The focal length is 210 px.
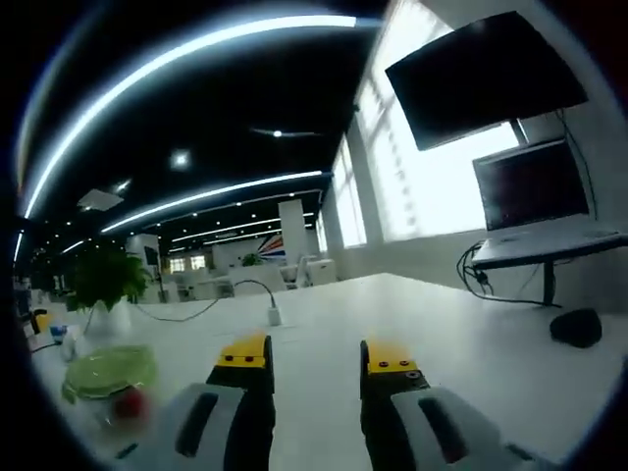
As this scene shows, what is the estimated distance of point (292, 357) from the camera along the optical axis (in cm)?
32.2

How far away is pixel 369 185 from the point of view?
2.387 m

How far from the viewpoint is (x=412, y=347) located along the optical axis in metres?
0.279

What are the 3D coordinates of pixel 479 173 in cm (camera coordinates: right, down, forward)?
(43.8, -20.0, 45.4)

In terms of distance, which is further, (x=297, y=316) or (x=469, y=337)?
(x=297, y=316)

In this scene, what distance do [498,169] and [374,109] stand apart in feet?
6.315

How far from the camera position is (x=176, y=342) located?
1.273 ft

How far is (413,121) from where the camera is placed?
0.509 metres

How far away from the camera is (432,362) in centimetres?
22.2

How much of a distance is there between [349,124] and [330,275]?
2.301m

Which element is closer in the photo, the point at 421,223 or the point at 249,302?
the point at 249,302

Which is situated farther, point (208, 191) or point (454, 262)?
point (208, 191)

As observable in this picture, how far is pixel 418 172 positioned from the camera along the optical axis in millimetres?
1386

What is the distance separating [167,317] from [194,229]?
16.444 ft

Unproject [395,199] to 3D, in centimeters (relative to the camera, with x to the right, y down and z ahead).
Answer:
(63.9, -39.8, 181.9)

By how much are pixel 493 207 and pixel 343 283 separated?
0.765m

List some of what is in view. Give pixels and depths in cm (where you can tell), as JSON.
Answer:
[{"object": "tabletop", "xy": [323, 323], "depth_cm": 48.6}, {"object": "container", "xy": [103, 378]}]

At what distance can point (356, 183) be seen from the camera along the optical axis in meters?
2.817
